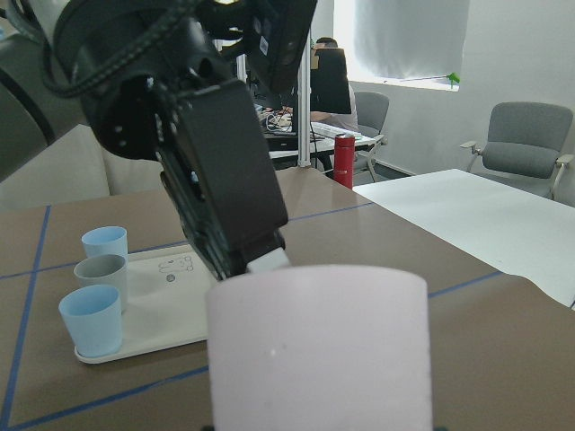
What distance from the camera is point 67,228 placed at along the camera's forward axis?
3.309 feet

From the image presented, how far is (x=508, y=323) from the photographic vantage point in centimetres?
63.5

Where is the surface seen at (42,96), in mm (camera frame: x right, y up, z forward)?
(-159, 76, 268)

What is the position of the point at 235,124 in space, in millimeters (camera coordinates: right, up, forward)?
(-25, 42, 197)

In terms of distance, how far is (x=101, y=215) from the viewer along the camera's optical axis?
3.530 feet

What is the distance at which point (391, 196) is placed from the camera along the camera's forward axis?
1.451 metres

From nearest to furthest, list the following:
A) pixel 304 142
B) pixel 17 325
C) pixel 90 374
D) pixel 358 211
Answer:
pixel 90 374, pixel 17 325, pixel 358 211, pixel 304 142

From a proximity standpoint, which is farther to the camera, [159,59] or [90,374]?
[90,374]

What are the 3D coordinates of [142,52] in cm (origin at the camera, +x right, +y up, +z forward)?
(-7.0, 7.8, 20.0)

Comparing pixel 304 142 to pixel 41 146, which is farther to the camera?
pixel 304 142

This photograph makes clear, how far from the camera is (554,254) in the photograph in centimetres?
104.2

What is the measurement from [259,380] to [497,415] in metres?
0.474

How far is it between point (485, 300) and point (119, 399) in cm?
57.4

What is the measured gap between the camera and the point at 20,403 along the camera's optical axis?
0.514 meters

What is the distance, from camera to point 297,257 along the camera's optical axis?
849 millimetres

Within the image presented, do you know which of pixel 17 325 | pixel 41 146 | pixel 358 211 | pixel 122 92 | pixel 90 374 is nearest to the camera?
pixel 122 92

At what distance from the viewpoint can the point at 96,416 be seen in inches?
19.47

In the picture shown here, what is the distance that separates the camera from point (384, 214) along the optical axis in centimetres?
104.2

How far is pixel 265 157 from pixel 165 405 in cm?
42.4

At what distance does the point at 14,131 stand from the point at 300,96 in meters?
1.133

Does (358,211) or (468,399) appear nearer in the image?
(468,399)

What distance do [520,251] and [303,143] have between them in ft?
2.373
